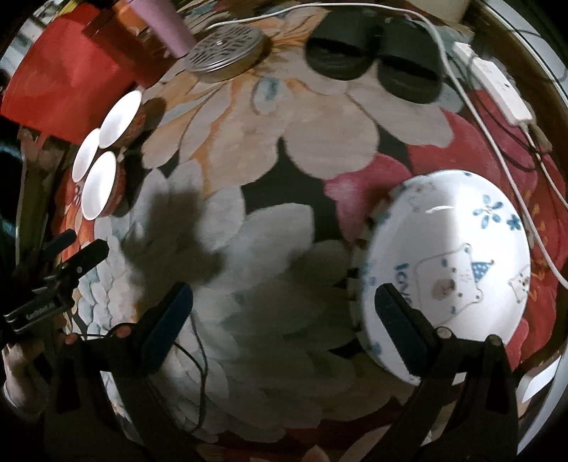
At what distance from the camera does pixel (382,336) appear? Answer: 13.8 centimeters, roughly.
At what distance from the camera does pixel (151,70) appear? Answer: 29.7 centimeters, roughly.
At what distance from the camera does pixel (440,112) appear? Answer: 20.0 centimeters, roughly.
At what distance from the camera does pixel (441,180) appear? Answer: 14.4 centimeters, roughly.
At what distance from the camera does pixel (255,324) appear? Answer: 21.1 centimeters, roughly.
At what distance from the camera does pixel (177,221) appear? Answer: 25.1 centimeters, roughly.
